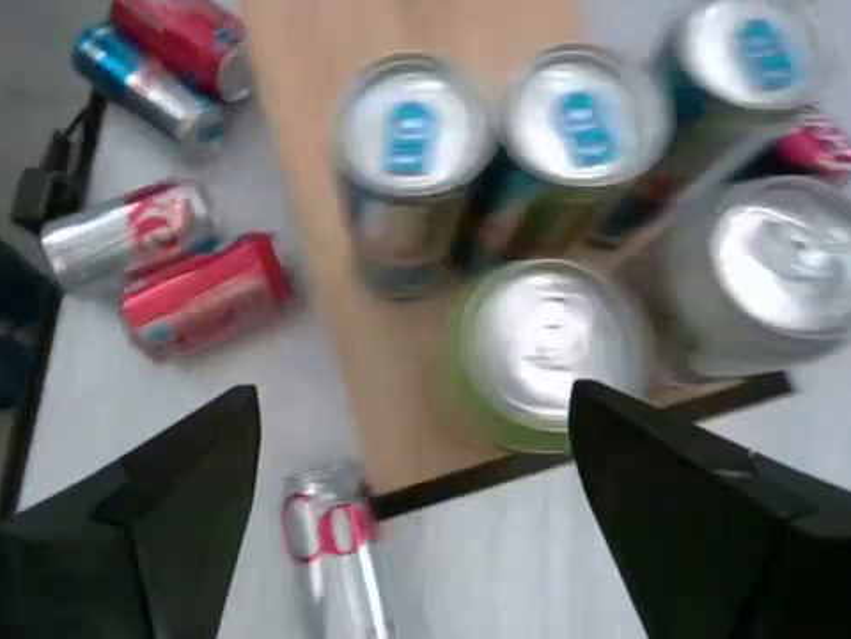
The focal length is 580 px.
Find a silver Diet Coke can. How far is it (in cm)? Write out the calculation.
Pixel: (139, 231)
Opposite edges: (52, 268), (209, 206)
Size in the image = √((209 - 52)² + (268 - 206)²) = 169 px
Real size ≈ 12.0 cm
Depth = focal length × real size / size in the image = 580 × 12.0 / 169 = 41.2 cm
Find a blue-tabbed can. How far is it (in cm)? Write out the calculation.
Pixel: (130, 78)
Opposite edges: (76, 38), (219, 144)
Size in the image = √((219 - 76)² + (144 - 38)²) = 178 px
Real size ≈ 14.3 cm
Depth = focal length × real size / size in the image = 580 × 14.3 / 178 = 46.6 cm
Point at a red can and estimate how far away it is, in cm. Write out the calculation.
Pixel: (210, 299)
Opposite edges: (129, 330), (284, 268)
Size in the image = √((284 - 129)² + (330 - 268)²) = 167 px
Real size ≈ 11.5 cm
Depth = focal length × real size / size in the image = 580 × 11.5 / 167 = 39.9 cm
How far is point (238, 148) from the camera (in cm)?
49.3
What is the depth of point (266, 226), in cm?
47.7
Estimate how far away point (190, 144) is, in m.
0.46
